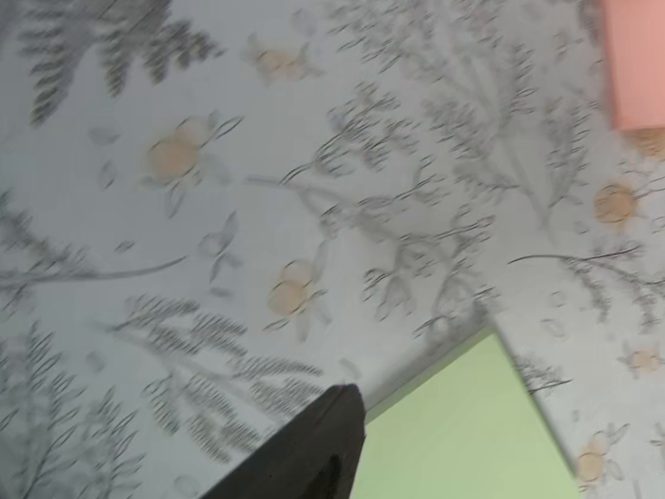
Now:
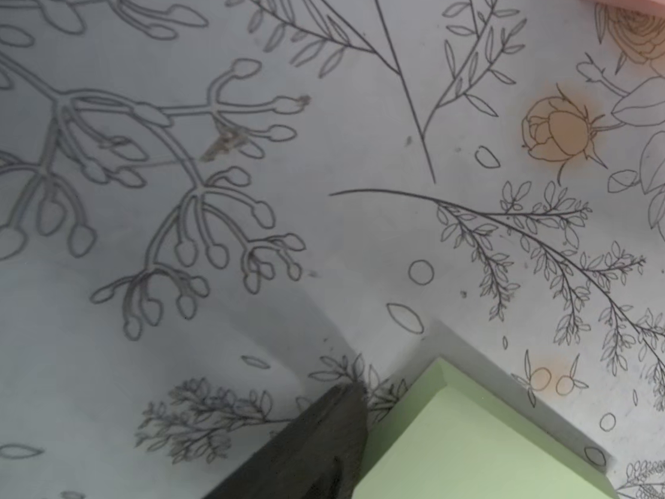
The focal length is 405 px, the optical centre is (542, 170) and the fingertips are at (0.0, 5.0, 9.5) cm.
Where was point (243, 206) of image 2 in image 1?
[470, 277]
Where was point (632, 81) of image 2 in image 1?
[650, 166]
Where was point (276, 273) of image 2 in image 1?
[488, 310]
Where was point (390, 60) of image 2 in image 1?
[526, 188]
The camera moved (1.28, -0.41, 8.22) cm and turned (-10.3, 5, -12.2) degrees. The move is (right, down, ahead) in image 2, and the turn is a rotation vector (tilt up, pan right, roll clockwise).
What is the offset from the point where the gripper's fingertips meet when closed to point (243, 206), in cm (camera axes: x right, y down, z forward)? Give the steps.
Same point in image 1: (470, 277)
Lens distortion: small
Corrected for the turn = (470, 277) rotated by (10.3, -5, 12.2) degrees = (422, 183)
Parallax in x = 422 - 243 = 179 px
Pixels from centre = 422 - 542 = -120 px
Depth = (focal length × move right - pixels from centre × move ahead) / parallax = (405 × 1.28 - (-120) × 8.22) / 179 = (518.4 - (-986.4)) / 179 = 1504.8 / 179 = 8.4 cm
Right of the camera = (x - centre x) × depth / focal length = (243 - 542) × 8.4 / 405 = -6.2 cm
Down from the camera = (y - centre y) × depth / focal length = (206 - 170) × 8.4 / 405 = 0.7 cm
From the fingertips = (right, down, depth) - fingertips = (-6.2, 0.7, 8.4) - (0.0, 5.0, 9.5) = (-6.2, -4.3, -1.1) cm
Between the fingers? no
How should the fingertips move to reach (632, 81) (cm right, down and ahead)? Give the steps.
Same point in image 1: (650, 166)
Lens distortion: small, but non-square pixels can throw off triangulation
Depth by eye ≈ 11.1 cm
Right of the camera = (x - centre x) × depth / focal length = (632 - 542) × 11.1 / 405 = 2.5 cm
Down from the camera = (y - centre y) × depth / focal length = (81 - 170) × 11.1 / 405 = -2.4 cm
From the fingertips = (right, down, depth) - fingertips = (2.5, -2.4, 11.1) - (0.0, 5.0, 9.5) = (2.5, -7.4, 1.6) cm
Between the fingers? no
